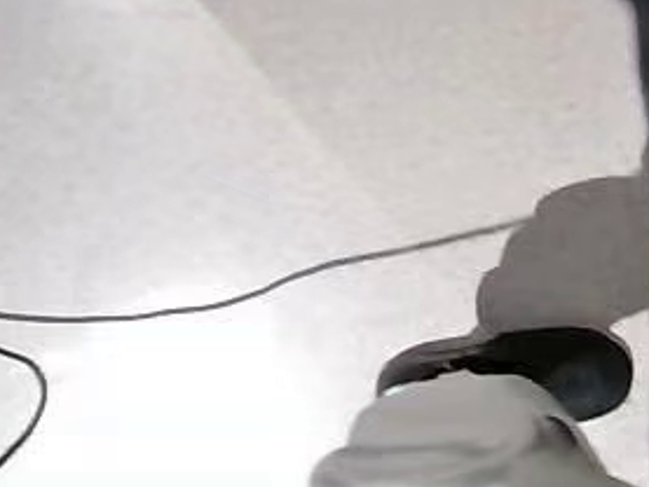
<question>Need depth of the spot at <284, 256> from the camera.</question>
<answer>Estimated at 59.1 centimeters.</answer>
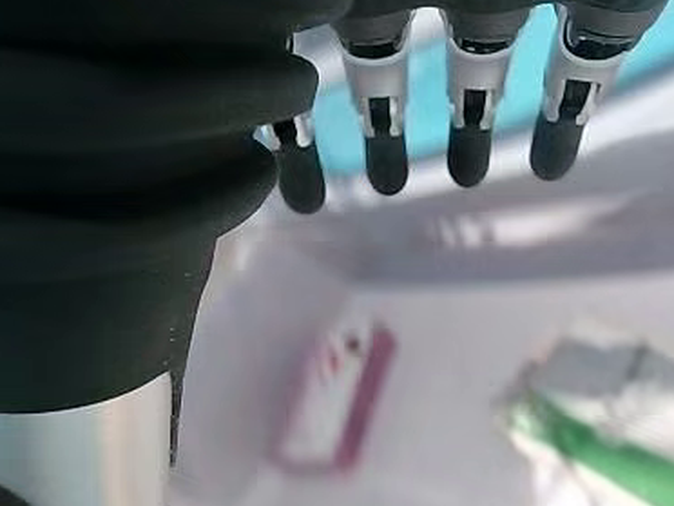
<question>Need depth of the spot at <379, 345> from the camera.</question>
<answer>Estimated at 38.4 centimeters.</answer>
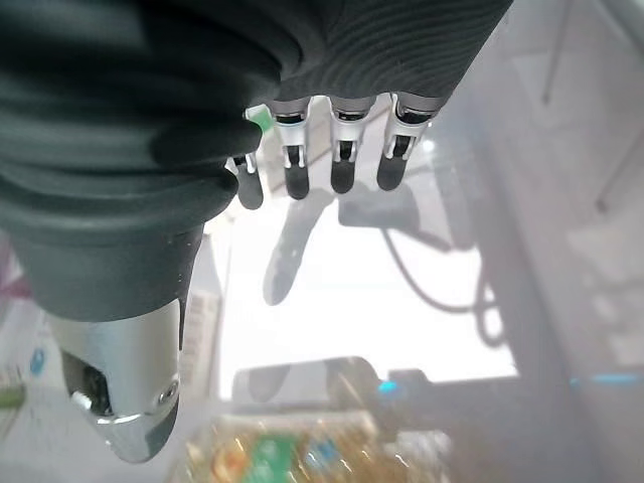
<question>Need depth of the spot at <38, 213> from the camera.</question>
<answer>Estimated at 5.0 centimeters.</answer>
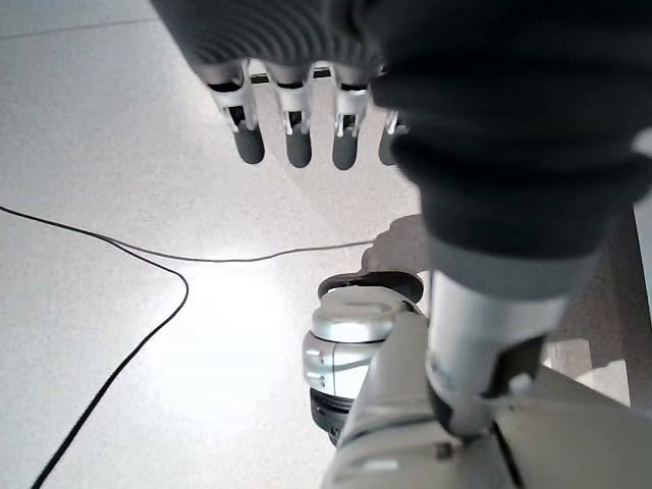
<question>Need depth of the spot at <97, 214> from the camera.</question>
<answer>Estimated at 61.2 centimeters.</answer>
